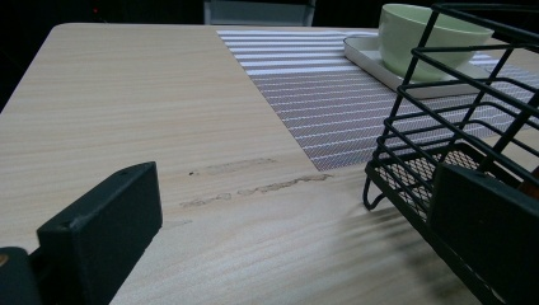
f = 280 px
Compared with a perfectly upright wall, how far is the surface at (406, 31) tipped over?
around 4 degrees

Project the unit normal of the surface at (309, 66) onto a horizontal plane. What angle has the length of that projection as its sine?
around 0 degrees

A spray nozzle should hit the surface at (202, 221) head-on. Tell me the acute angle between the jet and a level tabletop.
around 90 degrees

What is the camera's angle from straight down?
around 51 degrees

